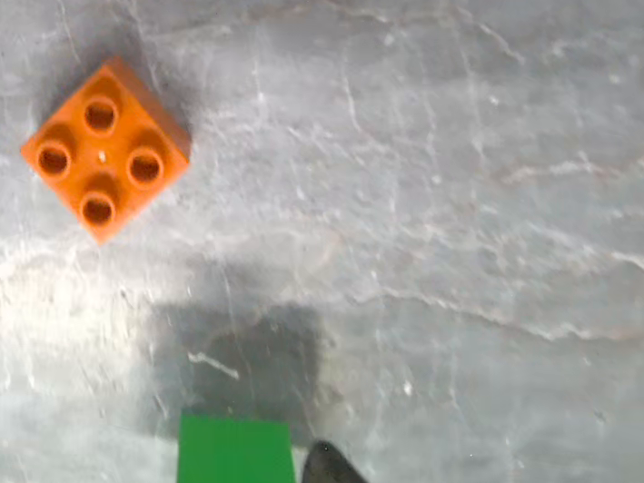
what is distance between the square orange brick at (106, 147) and the point at (584, 67)
[A] 54mm [B] 117mm
Answer: B
what is distance between the point at (592, 215) and the point at (220, 115)
[A] 45mm [B] 97mm [C] 66mm
Answer: B
what is distance between the point at (452, 369) and the point at (550, 343)
[A] 137mm [B] 25mm [C] 45mm [D] 78mm
Answer: B
what is distance between the point at (575, 200) and the point at (582, 334)
[A] 61mm [B] 106mm [C] 21mm [D] 36mm
Answer: D
Of the point at (220, 115) and the point at (550, 343), which has the smaller depth?
[A] the point at (220, 115) [B] the point at (550, 343)
Answer: A
I'd like the distance from the camera to the point at (592, 215).
[A] 348mm [B] 188mm [C] 645mm [D] 101mm
Answer: B
